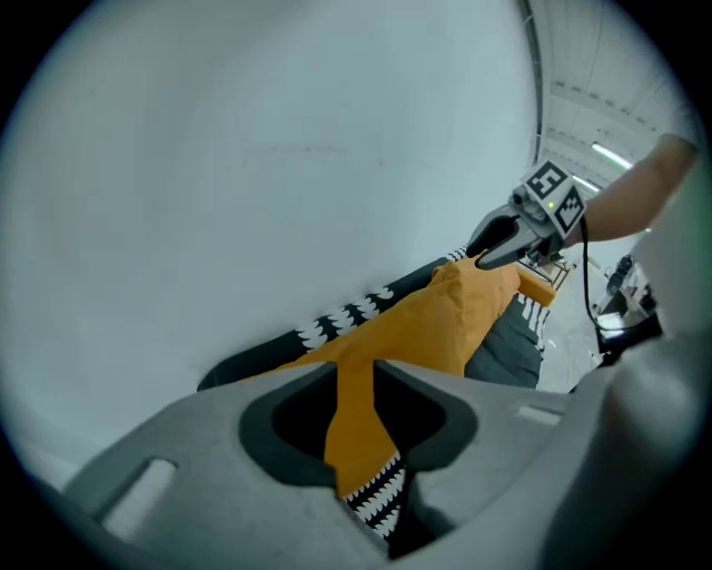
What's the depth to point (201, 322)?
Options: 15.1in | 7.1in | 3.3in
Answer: 7.1in
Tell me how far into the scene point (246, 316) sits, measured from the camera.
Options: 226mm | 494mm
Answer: 226mm
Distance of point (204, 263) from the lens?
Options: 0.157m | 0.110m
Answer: 0.157m
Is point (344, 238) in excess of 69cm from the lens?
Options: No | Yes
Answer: No
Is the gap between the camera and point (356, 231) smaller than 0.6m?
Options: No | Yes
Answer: Yes
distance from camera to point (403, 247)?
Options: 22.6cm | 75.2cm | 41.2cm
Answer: 41.2cm
